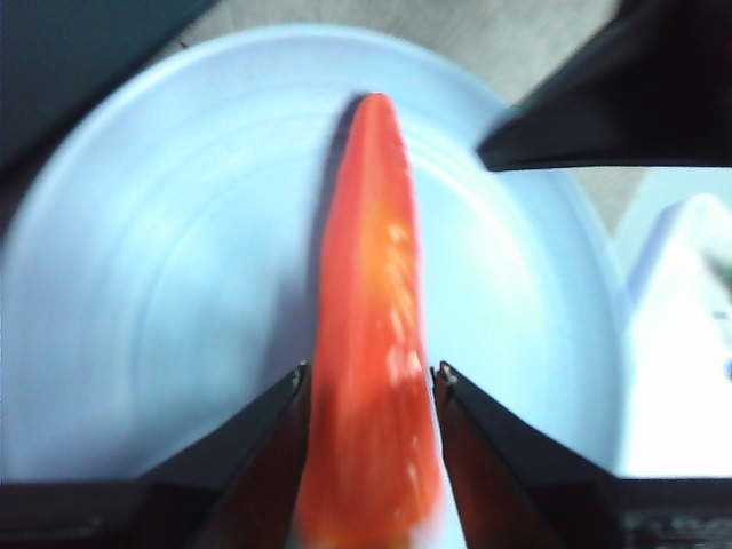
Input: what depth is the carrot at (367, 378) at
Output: 149mm.
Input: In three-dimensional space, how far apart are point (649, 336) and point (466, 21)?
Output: 217mm.
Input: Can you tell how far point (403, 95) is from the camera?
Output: 229mm.
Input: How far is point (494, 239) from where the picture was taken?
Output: 237mm.
